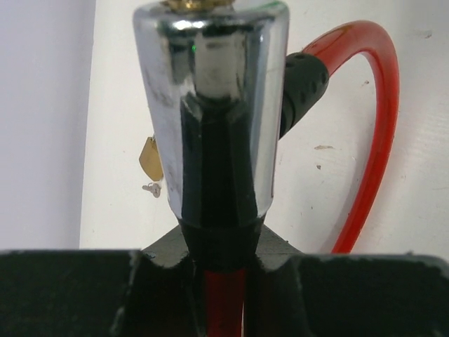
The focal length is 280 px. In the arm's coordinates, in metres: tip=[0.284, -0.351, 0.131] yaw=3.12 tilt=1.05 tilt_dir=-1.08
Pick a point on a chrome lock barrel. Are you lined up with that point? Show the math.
Chrome lock barrel: pixel (210, 104)
Spot straight below the gripper: (312, 190)
Error right in the image ~ 0.063 m, ignoring height (the point only appears left of the landing spot because of the viewpoint)
Error up in the image ~ 0.032 m
Image right, in the arm's axes = (cos(yaw), sin(yaw)) = (cos(3.12), sin(3.12)) = (-1.000, 0.022)
Image up, in the arm's axes = (-sin(yaw), cos(yaw)) = (-0.022, -1.000)
Move = error right * image right + error up * image up = 0.063 * (-1.000, 0.022) + 0.032 * (-0.022, -1.000) = (-0.064, -0.031) m
New position = tip + move = (0.284, -0.351) + (-0.064, -0.031) = (0.220, -0.382) m
Distance to move = sqrt((-0.064)**2 + (-0.031)**2) = 0.071 m
Lined up (within 0.02 m)? 0.071 >= 0.02, so no
